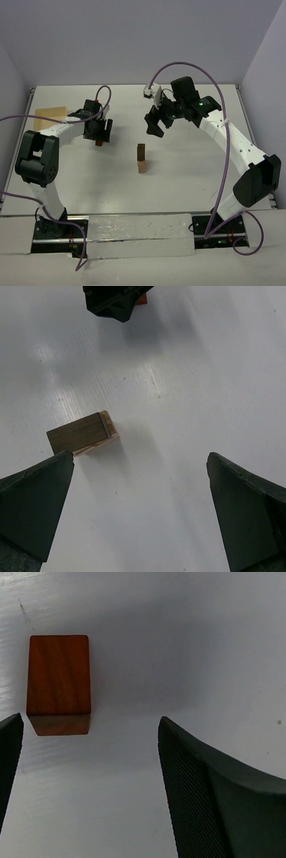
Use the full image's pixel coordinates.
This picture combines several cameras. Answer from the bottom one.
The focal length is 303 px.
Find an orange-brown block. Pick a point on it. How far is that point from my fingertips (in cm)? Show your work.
Where the fingertips would meet: at (88, 720), depth ~ 14.9 cm
Orange-brown block: at (59, 683), depth ~ 14.3 cm
Ahead = object depth - fingertip depth = 14.3 - 14.9 = -0.6 cm
Right of the fingertips ~ -1.3 cm
Down from the fingertips ~ -1.8 cm
Total distance = sqrt(ahead**2 + right**2 + down**2) = sqrt((-0.6)**2 + (-1.3)**2 + (-1.8)**2) = 2.3 cm
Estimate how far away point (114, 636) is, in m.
0.156
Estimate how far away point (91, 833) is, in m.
0.208
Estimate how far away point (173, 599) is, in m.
0.151
